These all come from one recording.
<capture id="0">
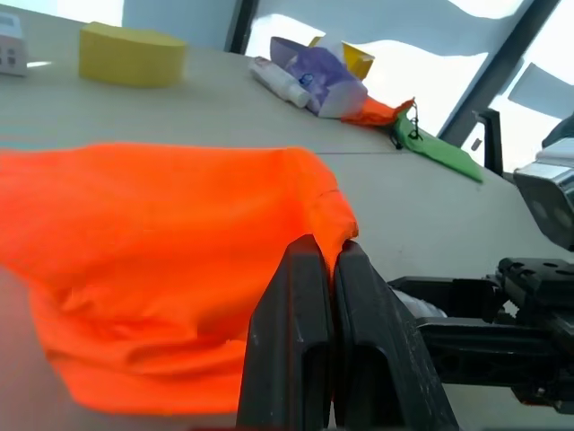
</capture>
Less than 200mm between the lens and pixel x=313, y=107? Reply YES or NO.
NO
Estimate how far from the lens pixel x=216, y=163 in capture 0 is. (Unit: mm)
138mm
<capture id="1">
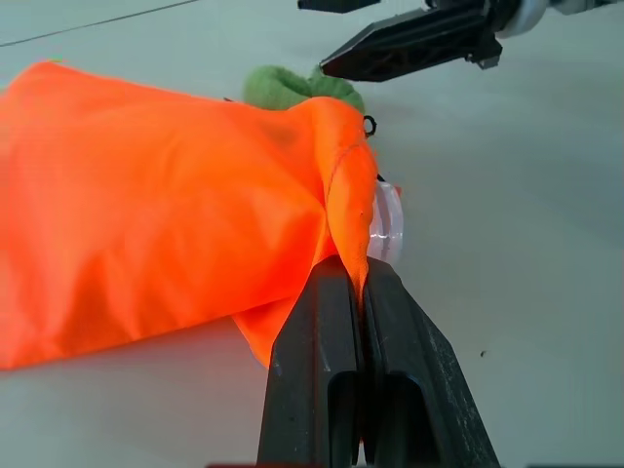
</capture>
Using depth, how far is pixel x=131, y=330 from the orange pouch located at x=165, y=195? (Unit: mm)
45mm
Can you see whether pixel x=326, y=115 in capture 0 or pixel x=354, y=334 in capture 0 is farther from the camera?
pixel x=326, y=115 in capture 0
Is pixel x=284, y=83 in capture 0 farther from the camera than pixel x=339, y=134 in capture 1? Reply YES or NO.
YES
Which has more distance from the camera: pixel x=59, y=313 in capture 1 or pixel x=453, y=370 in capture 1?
pixel x=59, y=313 in capture 1
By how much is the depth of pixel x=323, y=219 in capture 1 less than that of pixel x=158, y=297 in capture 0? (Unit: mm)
32mm
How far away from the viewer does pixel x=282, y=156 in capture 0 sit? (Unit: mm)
128mm
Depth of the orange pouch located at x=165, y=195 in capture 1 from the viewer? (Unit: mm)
122mm
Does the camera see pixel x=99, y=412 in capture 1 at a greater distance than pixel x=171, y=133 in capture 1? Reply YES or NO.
NO
